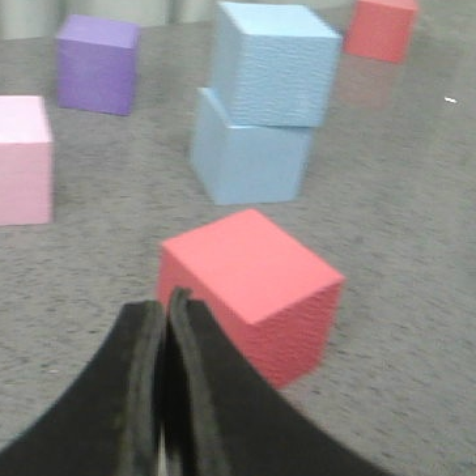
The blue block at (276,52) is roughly 77 millimetres across.
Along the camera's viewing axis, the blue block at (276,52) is 382 millimetres out.
